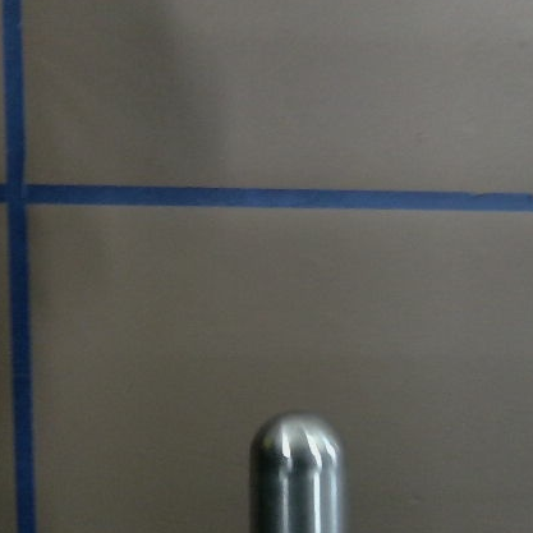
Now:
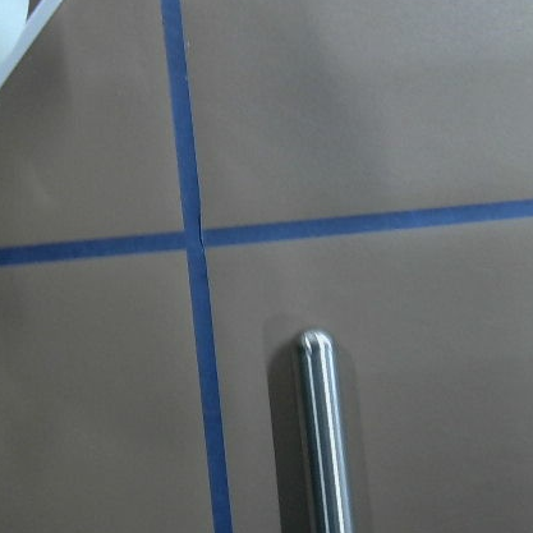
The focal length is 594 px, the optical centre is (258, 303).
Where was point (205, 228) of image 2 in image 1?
[27, 182]
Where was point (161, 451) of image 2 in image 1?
out of view
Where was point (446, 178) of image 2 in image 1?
[289, 158]
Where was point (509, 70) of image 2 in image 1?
[367, 52]
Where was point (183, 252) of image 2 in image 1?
[3, 205]
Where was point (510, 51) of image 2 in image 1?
[370, 31]
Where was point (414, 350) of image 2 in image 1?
[238, 334]
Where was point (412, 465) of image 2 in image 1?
[224, 452]
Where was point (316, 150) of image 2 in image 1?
[153, 114]
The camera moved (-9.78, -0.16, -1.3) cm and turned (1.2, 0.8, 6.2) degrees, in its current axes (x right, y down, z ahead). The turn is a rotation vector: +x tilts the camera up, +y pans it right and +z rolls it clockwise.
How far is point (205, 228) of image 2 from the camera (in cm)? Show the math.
In image 1: (27, 182)
Lens distortion: small
Corrected for the turn = (27, 182) rotated by (-1.2, -0.8, -6.2) degrees = (7, 220)
Disparity in x = 7 - 205 = -198 px
Pixels from centre = 7 - 258 = -251 px
Depth = (focal length × move right - pixels from centre × move ahead) / disparity = (594 × (-9.78) - (-251) × (-1.3)) / (-198) = (-5809.32 - 326.3) / (-198) = -6135.62 / (-198) = 31.0 cm
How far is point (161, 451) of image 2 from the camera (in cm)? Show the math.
In image 1: out of view, so can't triangulate
Estimated depth ≈ 31.6 cm
